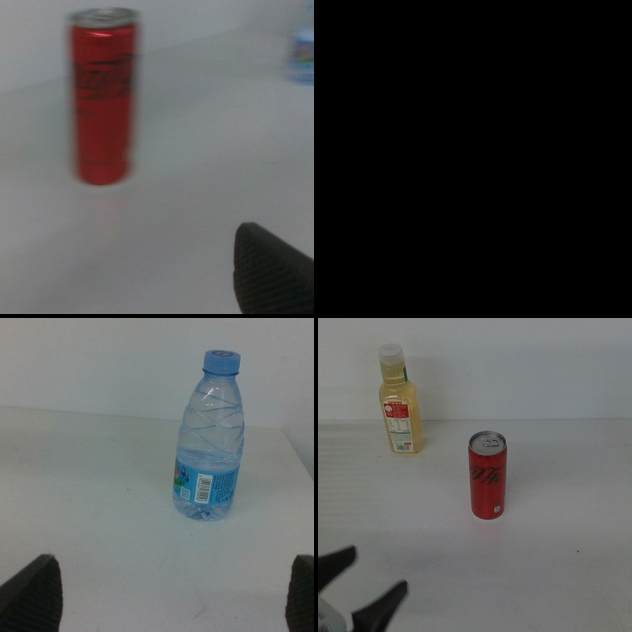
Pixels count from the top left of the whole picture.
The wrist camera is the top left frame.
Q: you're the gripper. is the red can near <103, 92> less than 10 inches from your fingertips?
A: yes
